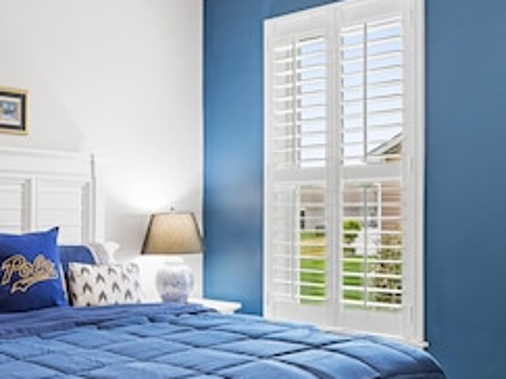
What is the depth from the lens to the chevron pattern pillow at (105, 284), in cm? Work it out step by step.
Edge pixels: (67, 286), (141, 285)
Physical span across the view: about 36.6 cm
Apparent span = sqrt((141 - 67)^2 + (286 - 285)^2) = 74 px
Focal length: about 710 px
Depth = focal length * physical span / apparent span = 710 * 36.6 / 74 = 351.2 cm
